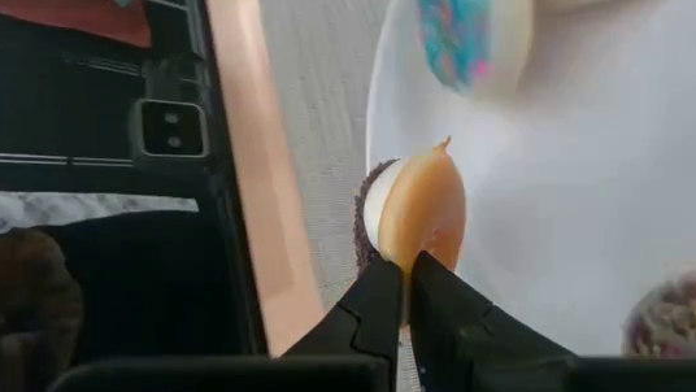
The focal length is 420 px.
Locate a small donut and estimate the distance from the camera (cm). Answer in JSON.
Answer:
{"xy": [417, 209], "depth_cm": 10.0}

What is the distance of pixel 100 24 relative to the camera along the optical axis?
6.726 feet

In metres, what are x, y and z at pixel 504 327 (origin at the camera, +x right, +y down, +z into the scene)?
(0.024, 0.020, 0.064)

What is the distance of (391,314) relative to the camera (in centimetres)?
6.9

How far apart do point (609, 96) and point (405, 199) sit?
0.060m

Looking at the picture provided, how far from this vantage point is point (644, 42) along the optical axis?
99mm

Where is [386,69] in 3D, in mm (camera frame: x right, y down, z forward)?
(15, -48, 159)

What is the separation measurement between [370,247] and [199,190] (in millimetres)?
229

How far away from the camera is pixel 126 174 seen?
196.8 cm

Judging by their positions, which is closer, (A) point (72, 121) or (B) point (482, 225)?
(B) point (482, 225)

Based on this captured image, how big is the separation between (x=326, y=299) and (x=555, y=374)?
0.177 m

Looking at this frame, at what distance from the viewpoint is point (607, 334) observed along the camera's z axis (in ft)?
0.344

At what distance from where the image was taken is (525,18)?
0.107 m

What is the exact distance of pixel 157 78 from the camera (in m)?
0.312

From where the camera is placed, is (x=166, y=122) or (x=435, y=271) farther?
(x=166, y=122)

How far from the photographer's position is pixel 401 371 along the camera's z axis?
0.546ft

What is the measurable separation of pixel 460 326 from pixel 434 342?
0.64 inches

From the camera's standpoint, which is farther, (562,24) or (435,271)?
(562,24)
